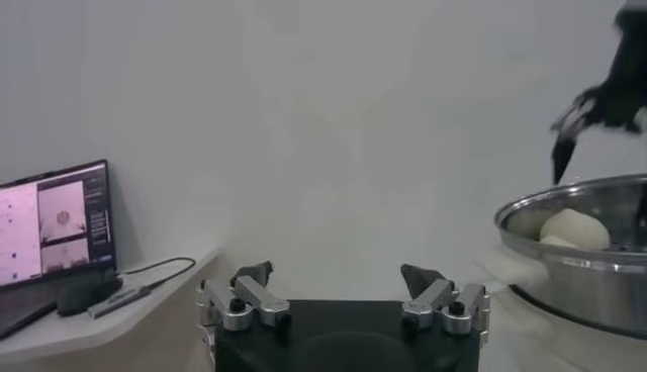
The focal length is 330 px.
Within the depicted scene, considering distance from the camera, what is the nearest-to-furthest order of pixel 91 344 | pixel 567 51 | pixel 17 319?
pixel 91 344 → pixel 17 319 → pixel 567 51

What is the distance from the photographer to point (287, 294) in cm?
76.4

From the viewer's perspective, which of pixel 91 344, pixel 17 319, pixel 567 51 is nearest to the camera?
pixel 91 344

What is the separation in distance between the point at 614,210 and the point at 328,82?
531 millimetres

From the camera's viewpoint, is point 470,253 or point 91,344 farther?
point 470,253

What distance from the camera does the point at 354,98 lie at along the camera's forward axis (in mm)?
700

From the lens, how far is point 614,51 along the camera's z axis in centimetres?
62.1

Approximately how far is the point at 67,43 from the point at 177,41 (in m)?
0.272

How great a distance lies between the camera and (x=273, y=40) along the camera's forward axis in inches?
27.82

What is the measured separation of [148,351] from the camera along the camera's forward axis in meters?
0.829

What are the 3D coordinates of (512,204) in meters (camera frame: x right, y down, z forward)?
(0.271, 0.025, 0.478)

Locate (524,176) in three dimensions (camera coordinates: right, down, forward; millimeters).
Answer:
(406, -22, 674)

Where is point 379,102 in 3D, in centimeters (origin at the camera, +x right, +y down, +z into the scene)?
(11.4, -17.7, 69.4)

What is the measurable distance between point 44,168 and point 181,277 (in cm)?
53.0

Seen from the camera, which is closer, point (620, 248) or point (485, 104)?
point (620, 248)

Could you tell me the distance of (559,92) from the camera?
2.115 ft

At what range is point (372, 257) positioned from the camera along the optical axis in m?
0.732

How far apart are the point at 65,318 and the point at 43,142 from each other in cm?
51.7

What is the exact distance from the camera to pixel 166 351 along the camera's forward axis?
0.823 m

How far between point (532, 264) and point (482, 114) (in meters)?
0.418

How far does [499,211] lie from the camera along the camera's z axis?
457 millimetres

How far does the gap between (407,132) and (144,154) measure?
599 mm

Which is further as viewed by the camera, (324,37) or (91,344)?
(324,37)
